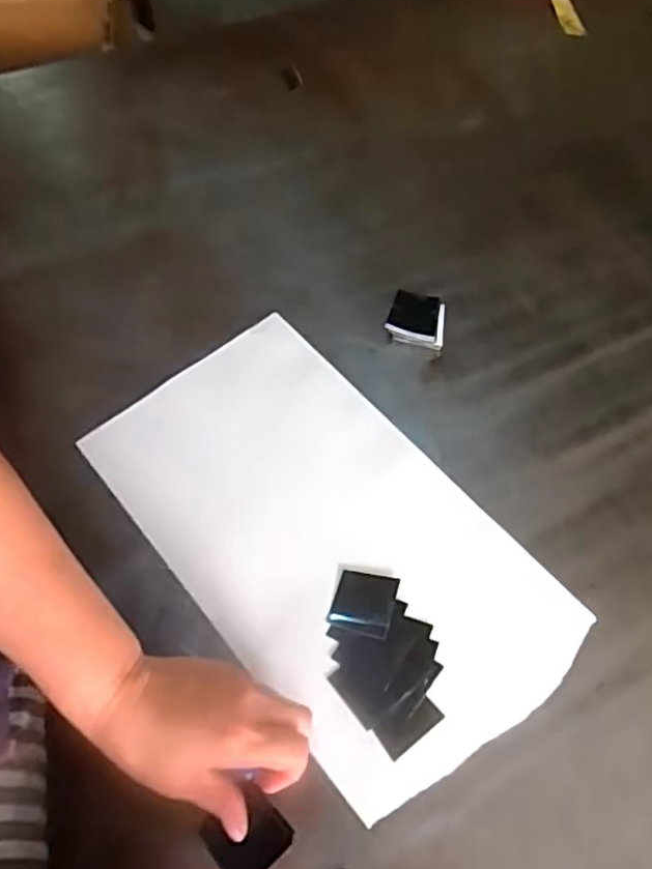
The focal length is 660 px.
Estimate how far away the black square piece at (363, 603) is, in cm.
49.5
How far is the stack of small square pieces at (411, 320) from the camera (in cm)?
62.6
